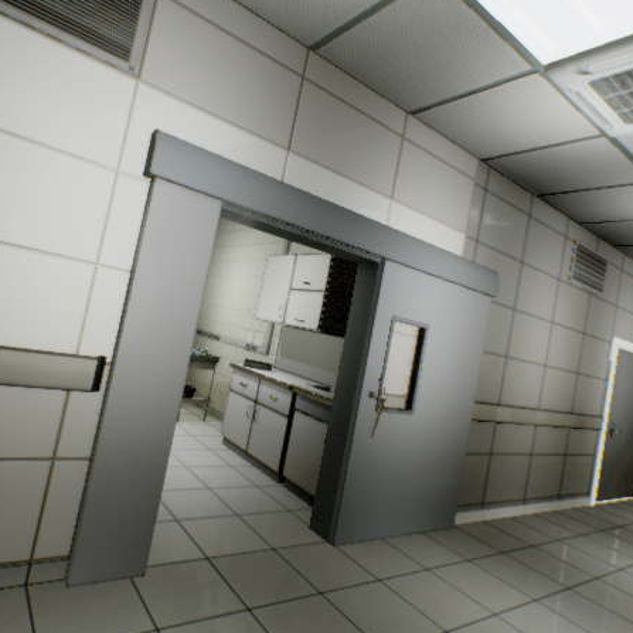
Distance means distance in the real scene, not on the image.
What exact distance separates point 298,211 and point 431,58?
1254 millimetres

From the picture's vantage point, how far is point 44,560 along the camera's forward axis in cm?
221

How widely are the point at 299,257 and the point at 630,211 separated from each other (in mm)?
3362

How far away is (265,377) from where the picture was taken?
4.68 m

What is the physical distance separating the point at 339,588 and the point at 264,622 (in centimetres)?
64

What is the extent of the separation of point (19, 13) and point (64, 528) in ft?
8.19

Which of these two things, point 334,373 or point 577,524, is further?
point 577,524

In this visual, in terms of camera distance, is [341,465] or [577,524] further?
[577,524]

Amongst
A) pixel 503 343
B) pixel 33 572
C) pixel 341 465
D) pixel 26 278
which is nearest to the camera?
pixel 26 278

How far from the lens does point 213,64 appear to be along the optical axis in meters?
2.51

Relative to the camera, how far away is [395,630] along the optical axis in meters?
2.56

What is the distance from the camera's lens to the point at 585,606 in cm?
339

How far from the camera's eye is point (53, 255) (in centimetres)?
209

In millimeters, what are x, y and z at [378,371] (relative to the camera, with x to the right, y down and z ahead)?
(450, 407, 3495)

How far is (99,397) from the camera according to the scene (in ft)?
7.56

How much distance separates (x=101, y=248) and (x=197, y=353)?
416cm

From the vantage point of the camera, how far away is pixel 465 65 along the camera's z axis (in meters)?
2.85

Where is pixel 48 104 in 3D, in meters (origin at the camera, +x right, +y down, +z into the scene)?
(-1.28, -1.02, 2.01)

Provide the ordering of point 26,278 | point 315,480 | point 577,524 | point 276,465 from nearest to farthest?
point 26,278, point 315,480, point 276,465, point 577,524

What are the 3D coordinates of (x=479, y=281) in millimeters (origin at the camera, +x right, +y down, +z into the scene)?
(1408, -323, 4128)

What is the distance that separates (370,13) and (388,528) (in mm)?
3600

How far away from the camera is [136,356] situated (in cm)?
232

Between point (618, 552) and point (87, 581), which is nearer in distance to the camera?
point (87, 581)
